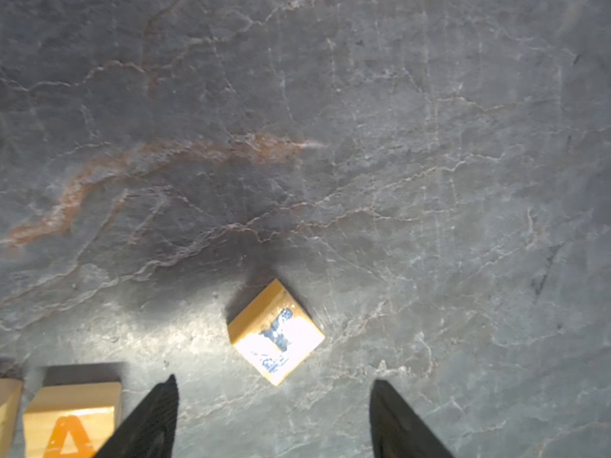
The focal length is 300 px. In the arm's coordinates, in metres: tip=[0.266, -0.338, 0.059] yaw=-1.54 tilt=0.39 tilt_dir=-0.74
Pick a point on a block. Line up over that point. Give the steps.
Block: pixel (274, 334)
Spot straight below the gripper: (245, 348)
Gap right in the image ≈ 0.013 m
Gap up in the image ≈ 0.005 m
Image right, in the arm's axes = (cos(yaw), sin(yaw)) = (cos(-1.54), sin(-1.54)) = (0.031, -1.000)
Image up, in the arm's axes = (-sin(yaw), cos(yaw)) = (1.000, 0.031)
Move = gap right * image right + gap up * image up = 0.013 * (0.031, -1.000) + 0.005 * (1.000, 0.031) = (0.005, -0.013) m
New position = tip + move = (0.266, -0.338) + (0.005, -0.013) = (0.271, -0.351) m
Distance to move = sqrt(0.005^2 + (-0.013)^2) = 0.014 m
Lined up before moving (within 0.02 m)? 0.014 < 0.02, so yes
